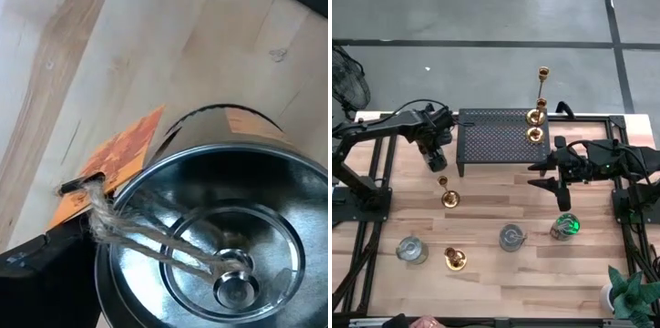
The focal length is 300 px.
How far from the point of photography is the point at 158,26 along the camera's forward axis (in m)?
0.144

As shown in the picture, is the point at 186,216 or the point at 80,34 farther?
the point at 80,34

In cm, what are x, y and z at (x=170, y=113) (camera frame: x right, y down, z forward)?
(0.4, -2.6, 15.5)

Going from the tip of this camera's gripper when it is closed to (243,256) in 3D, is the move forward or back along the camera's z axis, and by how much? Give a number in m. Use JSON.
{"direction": "back", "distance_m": 0.031}

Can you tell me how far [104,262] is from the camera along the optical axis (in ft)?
0.272

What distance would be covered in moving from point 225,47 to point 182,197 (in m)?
0.095

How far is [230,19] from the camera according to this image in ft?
0.450

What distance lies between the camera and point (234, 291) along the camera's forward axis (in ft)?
0.242

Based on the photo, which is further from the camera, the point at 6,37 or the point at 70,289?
the point at 6,37

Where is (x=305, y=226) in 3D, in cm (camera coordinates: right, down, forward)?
(3.8, 1.7, 7.5)

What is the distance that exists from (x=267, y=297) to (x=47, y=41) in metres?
0.152

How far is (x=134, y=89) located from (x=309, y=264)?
11.6 centimetres

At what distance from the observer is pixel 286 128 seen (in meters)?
0.147

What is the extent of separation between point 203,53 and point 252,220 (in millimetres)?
97

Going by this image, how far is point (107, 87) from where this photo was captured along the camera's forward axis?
157 millimetres

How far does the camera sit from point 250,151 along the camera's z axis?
7.1cm

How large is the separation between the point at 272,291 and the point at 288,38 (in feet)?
0.375

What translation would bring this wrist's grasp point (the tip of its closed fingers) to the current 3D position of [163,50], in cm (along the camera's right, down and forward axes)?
(-2.4, -7.6, 4.0)

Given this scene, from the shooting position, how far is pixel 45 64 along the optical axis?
0.524 feet

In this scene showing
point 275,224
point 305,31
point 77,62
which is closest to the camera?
point 275,224

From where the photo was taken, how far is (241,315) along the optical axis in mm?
84

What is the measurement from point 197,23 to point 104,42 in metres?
0.047

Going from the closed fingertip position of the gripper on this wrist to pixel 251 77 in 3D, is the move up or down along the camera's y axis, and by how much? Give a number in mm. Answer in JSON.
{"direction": "up", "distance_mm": 64}

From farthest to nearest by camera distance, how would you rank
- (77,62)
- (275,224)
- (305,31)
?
(77,62) > (305,31) > (275,224)

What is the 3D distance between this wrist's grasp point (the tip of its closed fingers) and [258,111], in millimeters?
66

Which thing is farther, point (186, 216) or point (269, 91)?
point (269, 91)

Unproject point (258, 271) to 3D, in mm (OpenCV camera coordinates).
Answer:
(26, 30, 79)
